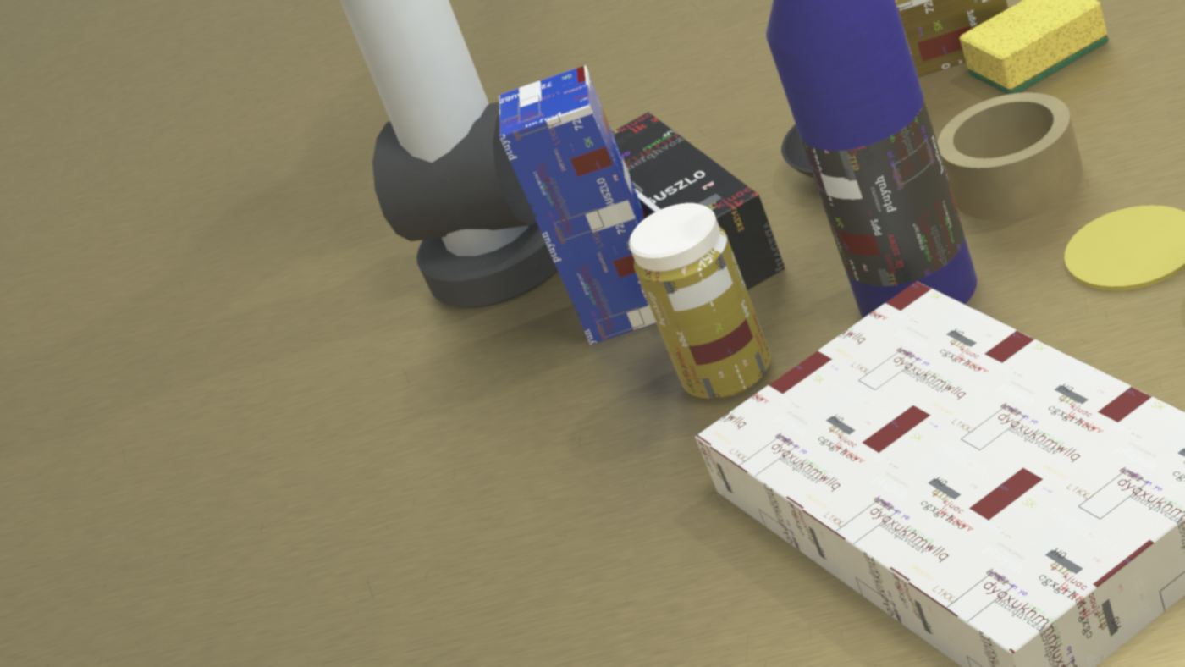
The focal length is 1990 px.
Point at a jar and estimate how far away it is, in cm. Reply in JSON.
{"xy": [699, 301], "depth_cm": 137.0}
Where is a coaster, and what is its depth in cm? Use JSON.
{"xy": [1128, 249], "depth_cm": 139.2}
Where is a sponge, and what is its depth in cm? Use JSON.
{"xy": [1033, 41], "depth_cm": 160.2}
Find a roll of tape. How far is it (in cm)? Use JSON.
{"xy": [1016, 173], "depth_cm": 145.4}
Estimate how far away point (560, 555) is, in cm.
134.5
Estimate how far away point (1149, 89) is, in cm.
155.5
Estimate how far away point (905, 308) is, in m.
1.346
